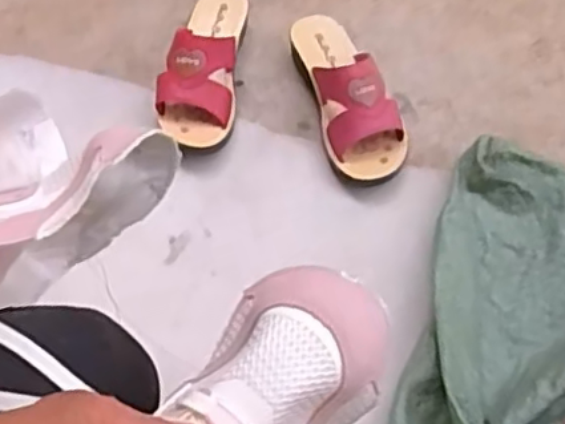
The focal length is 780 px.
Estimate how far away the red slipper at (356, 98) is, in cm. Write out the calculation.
Opposite edges: (322, 14), (380, 182)
Actual span across the line of sight ≈ 19.2 cm
Apparent span = √((380 − 322)² + (182 − 14)²) = 178 px
Distance from the camera = focal length × actual span / apparent span = 780 × 19.2 / 178 = 84.1 cm
